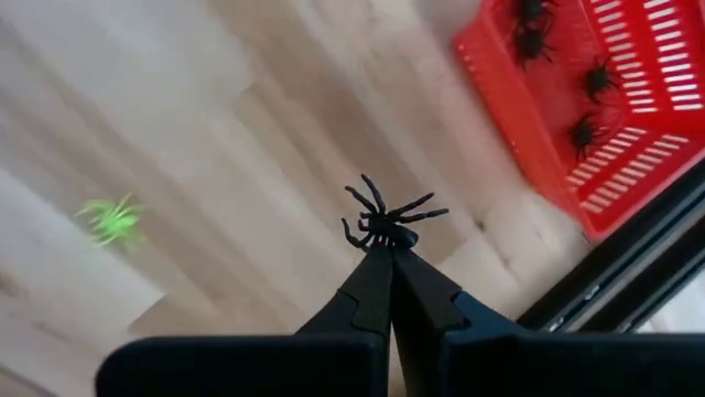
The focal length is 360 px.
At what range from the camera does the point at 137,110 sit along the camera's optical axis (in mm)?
187

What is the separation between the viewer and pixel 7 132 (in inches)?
6.93

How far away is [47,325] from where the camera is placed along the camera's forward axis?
20.2 centimetres

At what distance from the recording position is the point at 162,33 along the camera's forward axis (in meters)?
0.182

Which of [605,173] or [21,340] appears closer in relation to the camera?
[21,340]

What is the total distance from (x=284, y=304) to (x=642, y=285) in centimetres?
29.1

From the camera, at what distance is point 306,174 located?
8.57 inches

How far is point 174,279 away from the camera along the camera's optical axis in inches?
8.41

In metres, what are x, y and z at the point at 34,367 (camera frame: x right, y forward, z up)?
(-0.188, 0.206, -0.098)

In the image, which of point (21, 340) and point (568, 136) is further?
point (568, 136)

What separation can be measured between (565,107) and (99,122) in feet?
0.940

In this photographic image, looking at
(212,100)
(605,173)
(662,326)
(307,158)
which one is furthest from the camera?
(662,326)

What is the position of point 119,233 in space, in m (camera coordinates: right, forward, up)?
(-0.134, 0.200, -0.019)

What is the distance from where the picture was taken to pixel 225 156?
0.204 metres

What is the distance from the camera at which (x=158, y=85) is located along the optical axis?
187mm

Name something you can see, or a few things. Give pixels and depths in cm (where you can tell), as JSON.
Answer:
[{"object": "red basket", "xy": [518, 122], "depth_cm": 20.7}, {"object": "black spider", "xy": [386, 216]}]

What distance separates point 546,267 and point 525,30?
6.92 inches

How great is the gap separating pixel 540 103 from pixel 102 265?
11.44 inches
